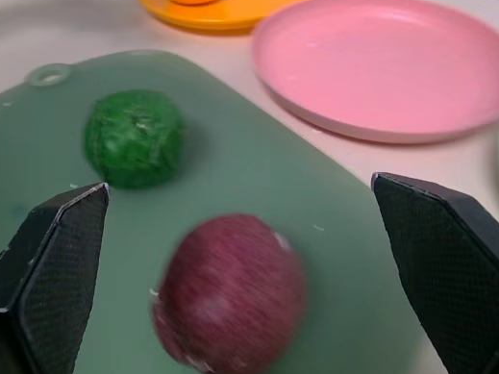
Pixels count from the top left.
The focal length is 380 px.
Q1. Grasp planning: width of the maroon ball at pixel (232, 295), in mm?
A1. It measures about 53 mm.

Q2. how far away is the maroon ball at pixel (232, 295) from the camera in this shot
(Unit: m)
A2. That's 0.127 m.

